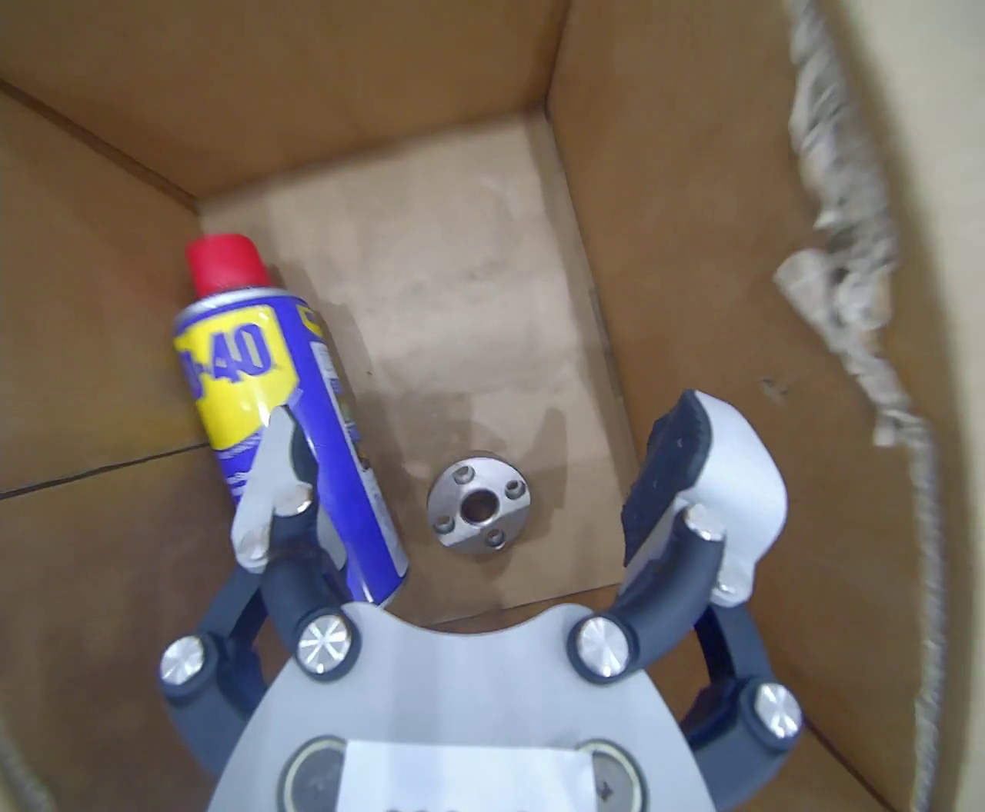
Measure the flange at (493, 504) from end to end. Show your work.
Real size ≈ 6.0 cm
Edges: (427, 504), (530, 504)
Size in the image = 530 − 427 = 103 px
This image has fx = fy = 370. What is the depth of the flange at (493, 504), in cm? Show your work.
Distance = focal length × real size ÷ size in the image = 370 × 6.0 ÷ 103 = 21.6 cm
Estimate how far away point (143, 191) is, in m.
0.168
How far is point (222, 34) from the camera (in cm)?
12.0
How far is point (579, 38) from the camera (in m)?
0.146
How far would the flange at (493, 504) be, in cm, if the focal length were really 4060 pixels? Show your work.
Distance = focal length × real size ÷ size in the image = 4060 × 6.0 ÷ 103 = 236.5 cm
